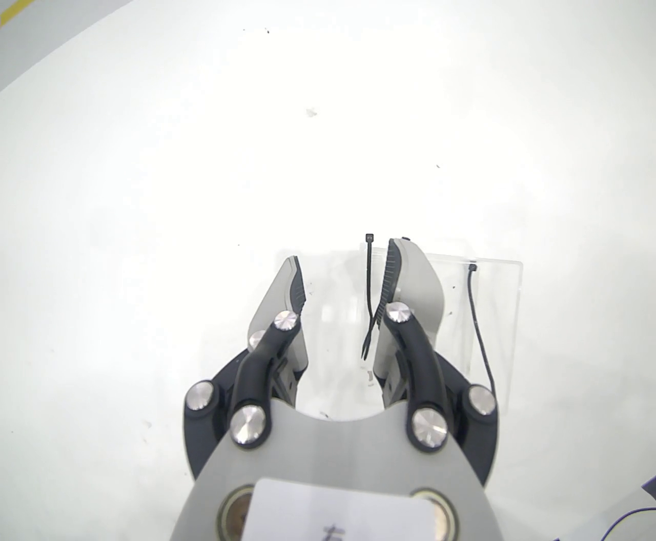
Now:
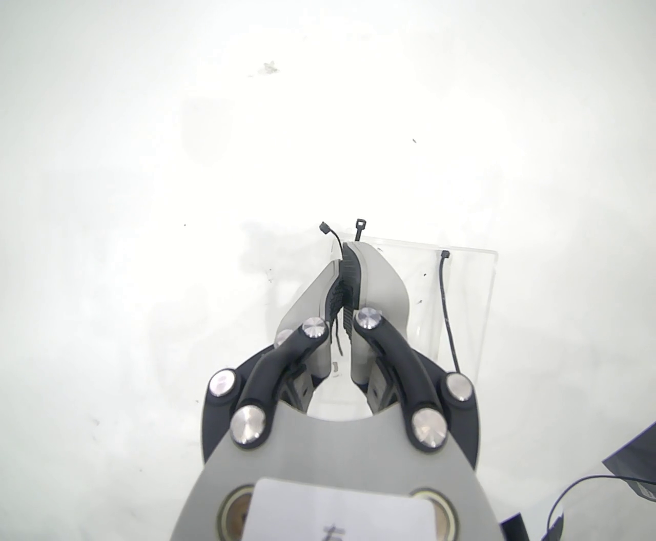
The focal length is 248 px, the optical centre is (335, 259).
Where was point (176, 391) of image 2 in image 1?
hidden
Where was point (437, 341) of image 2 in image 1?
[469, 353]
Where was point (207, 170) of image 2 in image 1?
[256, 197]
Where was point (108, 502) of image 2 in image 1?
[148, 505]
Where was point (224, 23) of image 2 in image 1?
[271, 77]
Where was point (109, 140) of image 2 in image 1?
[176, 173]
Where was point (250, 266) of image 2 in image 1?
hidden
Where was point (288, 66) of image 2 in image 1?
[326, 109]
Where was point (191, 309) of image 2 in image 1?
[238, 318]
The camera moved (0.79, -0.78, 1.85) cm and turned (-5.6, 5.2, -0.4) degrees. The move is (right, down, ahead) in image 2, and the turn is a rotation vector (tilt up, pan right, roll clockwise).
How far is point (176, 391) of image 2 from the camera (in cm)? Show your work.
In image 1: hidden, so can't triangulate
Estimated depth ≈ 16.9 cm
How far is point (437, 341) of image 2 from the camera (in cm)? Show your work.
In image 1: (469, 353)
Lens distortion: small
With the camera's turn undone = (469, 353) rotated by (5.6, -5.2, 0.4) degrees = (437, 324)
Shift in y = 324 - 341 = -17 px
Pixels from centre = 324 - 259 = 65 px
Depth = (focal length · move down - pixels from centre · move ahead) / shift = (248 · (-0.78) - 65 · 1.85) / (-17) = (-193.44 - 120.25) / (-17) = -313.69 / (-17) = 18.5 cm
